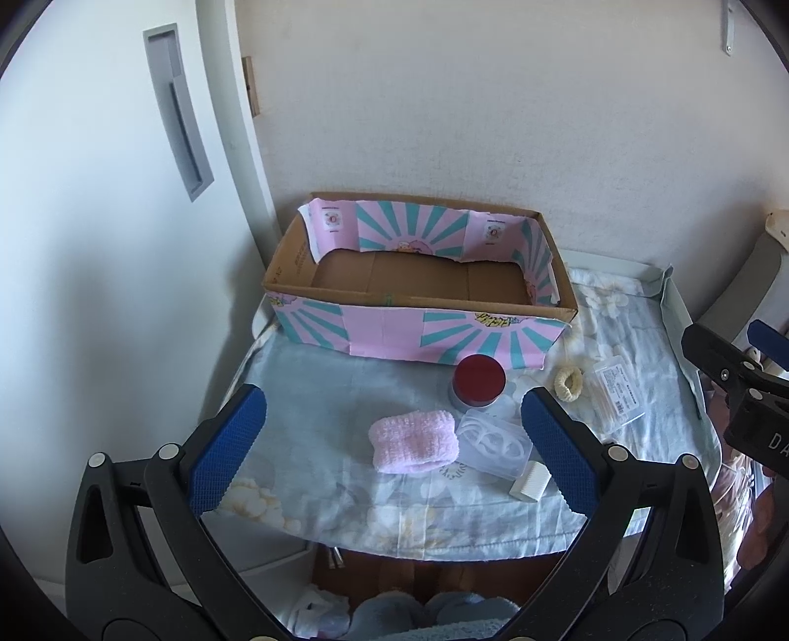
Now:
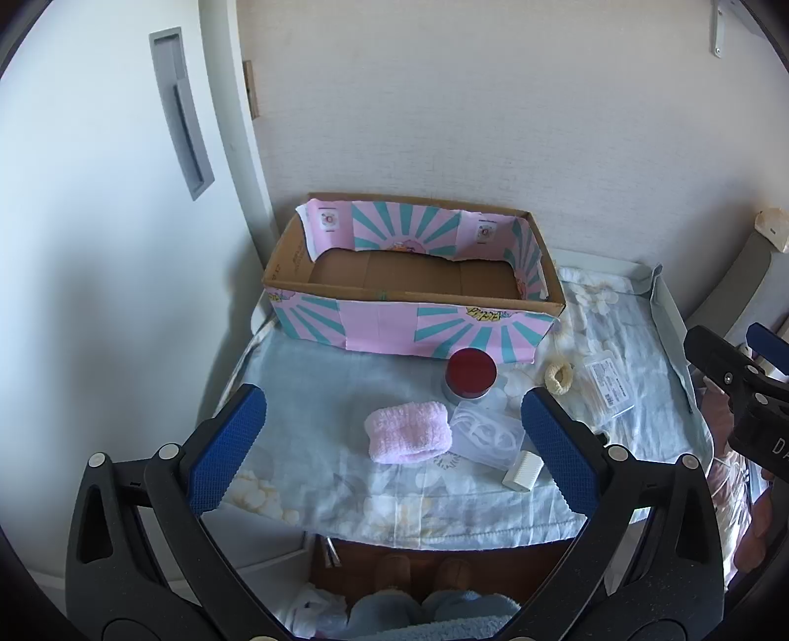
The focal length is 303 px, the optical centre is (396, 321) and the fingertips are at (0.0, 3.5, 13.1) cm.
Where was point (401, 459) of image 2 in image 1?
[406, 469]
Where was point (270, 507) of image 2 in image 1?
[271, 515]
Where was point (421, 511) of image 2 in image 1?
[425, 521]
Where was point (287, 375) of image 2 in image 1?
[289, 381]
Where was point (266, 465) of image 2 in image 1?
[267, 473]
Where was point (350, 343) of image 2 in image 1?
[354, 348]
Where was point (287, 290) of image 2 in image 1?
[288, 294]
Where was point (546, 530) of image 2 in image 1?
[552, 541]
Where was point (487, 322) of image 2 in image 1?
[496, 328]
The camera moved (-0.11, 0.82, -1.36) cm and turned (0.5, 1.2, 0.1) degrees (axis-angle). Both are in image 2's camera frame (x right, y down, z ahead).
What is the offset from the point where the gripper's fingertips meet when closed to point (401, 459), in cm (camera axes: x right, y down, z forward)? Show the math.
Match in image 1: (406, 469)
Lens distortion: too large to triangulate
Estimated depth ≈ 29.8 cm
Right of the camera ≈ 0.6 cm
Down from the camera ≈ 14.7 cm
From the fingertips = (right, down, depth) - fingertips = (0.6, 14.7, 29.8) - (0.0, 3.5, 13.1) = (0.6, 11.2, 16.7) cm
Between the fingers? no
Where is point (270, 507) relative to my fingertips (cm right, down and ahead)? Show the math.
Match in image 1: (271, 515)
Lens distortion: too large to triangulate
Estimated depth ≈ 26.0 cm
Right of the camera ≈ -13.5 cm
Down from the camera ≈ 20.0 cm
From the fingertips = (right, down, depth) - fingertips = (-13.5, 20.0, 26.0) - (0.0, 3.5, 13.1) = (-13.5, 16.5, 12.9) cm
Between the fingers? no
